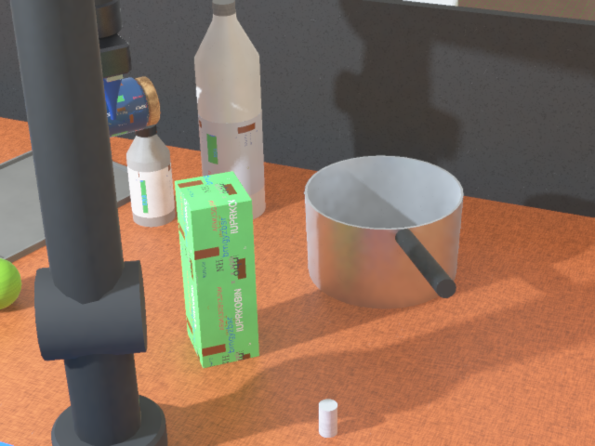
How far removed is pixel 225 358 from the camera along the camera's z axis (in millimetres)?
1251

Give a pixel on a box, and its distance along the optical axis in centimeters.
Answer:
[218, 268], 119.1 centimeters

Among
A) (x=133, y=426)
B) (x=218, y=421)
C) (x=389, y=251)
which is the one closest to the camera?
(x=133, y=426)

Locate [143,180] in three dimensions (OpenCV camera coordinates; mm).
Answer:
(-213, -58, 1502)

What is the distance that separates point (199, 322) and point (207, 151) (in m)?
0.355

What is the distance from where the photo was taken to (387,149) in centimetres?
175.6

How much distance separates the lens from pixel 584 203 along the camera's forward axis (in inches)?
65.53

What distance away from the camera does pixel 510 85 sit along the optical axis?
162.2cm

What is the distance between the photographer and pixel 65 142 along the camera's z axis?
928 mm

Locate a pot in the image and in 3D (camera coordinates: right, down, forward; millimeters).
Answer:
[381, 253], at (101, 36, 1305)

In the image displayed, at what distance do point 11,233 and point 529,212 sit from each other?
0.734 m

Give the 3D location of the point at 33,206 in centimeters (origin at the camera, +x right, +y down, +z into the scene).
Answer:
(-38.6, -2.4, 159.2)

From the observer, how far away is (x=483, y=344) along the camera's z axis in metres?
1.278

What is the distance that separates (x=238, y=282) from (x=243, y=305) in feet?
0.106

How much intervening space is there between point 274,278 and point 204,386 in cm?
23.7

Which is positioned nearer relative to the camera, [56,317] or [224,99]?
[56,317]

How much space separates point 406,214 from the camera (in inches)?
58.63

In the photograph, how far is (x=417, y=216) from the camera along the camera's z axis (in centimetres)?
148.1

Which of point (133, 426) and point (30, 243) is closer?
point (133, 426)
